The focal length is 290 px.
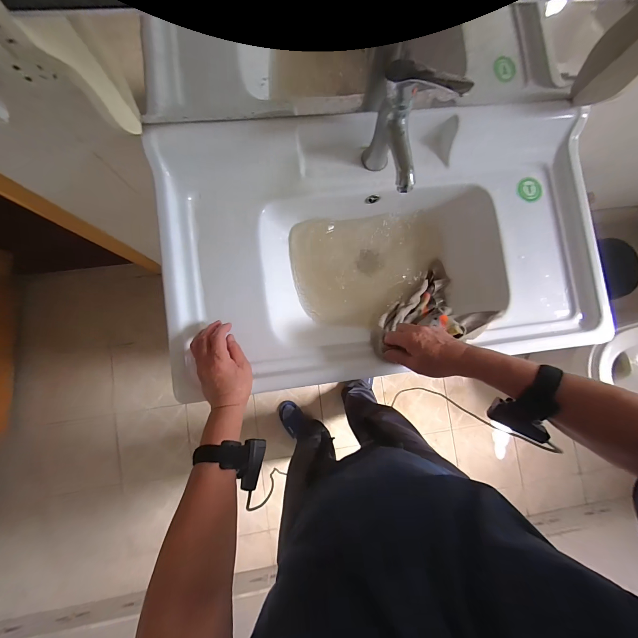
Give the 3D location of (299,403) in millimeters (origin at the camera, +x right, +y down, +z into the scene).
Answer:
(-89, 383, 1298)

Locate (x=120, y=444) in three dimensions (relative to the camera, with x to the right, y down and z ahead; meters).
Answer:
(-0.851, 0.537, 1.235)

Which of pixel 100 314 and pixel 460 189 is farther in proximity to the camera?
pixel 100 314

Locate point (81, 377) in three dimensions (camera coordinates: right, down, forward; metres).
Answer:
(-1.035, 0.254, 1.254)

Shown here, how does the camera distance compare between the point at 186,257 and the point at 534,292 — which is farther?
the point at 534,292

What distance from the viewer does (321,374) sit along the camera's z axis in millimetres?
520

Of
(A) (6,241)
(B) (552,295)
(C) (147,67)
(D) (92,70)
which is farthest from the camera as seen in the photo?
(A) (6,241)

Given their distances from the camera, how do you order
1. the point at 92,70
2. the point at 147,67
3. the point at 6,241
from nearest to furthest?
the point at 92,70 < the point at 147,67 < the point at 6,241

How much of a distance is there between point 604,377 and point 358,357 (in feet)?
3.461

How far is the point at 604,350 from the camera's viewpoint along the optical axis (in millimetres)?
1036

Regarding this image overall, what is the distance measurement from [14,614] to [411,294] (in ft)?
6.084

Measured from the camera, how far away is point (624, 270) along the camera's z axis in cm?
117.5

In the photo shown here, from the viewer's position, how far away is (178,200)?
515 mm

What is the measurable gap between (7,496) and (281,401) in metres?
1.149

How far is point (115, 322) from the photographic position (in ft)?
4.247

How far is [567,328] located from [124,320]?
1554mm

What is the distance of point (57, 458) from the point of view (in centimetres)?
119.7

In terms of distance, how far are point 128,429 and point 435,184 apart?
1.465 metres

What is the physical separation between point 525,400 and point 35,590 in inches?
72.67

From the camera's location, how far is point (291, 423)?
1.279m

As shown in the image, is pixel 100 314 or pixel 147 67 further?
pixel 100 314

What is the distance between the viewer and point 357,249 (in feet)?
2.137

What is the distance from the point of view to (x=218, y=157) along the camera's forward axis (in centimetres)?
51.1
